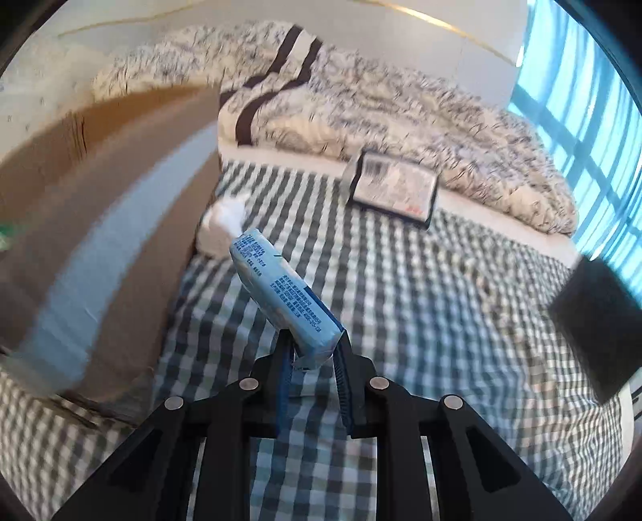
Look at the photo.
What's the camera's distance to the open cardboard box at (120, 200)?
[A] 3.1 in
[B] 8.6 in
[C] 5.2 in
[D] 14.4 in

A

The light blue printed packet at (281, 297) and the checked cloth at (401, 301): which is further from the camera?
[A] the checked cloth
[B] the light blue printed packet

A

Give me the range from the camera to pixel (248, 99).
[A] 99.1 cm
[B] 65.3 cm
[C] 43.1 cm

C

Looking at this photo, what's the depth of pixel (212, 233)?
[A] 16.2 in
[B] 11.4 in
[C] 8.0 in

C

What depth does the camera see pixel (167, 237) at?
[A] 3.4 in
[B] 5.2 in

B

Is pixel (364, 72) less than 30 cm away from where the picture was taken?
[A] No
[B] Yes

A

